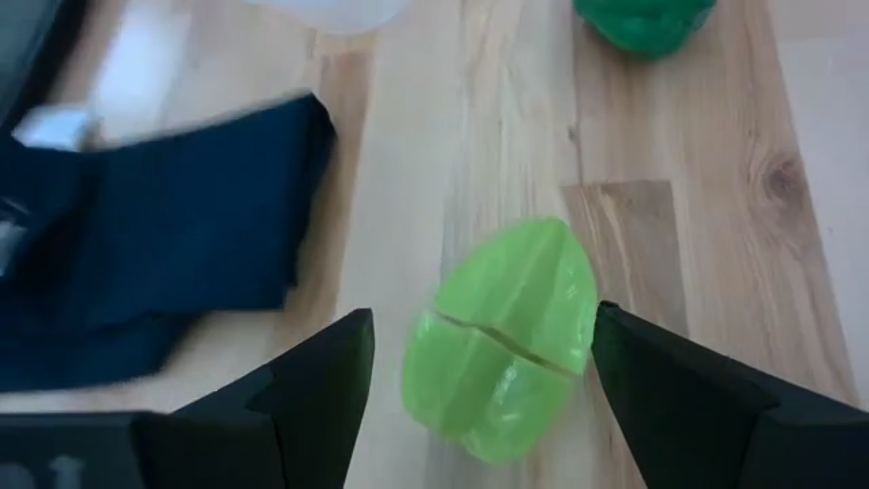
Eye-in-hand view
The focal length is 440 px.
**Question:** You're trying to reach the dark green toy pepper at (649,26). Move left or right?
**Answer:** Right.

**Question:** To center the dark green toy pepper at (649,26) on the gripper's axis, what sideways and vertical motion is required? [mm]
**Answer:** Right 68 millimeters and up 78 millimeters.

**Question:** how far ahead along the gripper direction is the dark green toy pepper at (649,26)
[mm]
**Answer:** 85 millimeters.

